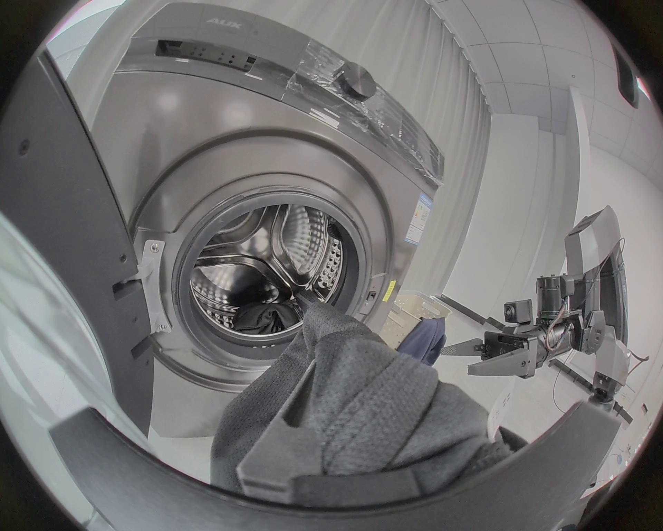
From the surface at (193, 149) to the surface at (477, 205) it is 2.653 meters.
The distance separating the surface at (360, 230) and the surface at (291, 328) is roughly 0.268 meters.
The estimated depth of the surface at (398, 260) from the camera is 0.383 meters.
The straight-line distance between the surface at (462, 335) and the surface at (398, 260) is 1.586 meters.
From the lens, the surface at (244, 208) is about 0.191 meters away.
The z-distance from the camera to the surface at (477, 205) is 1.793 meters.
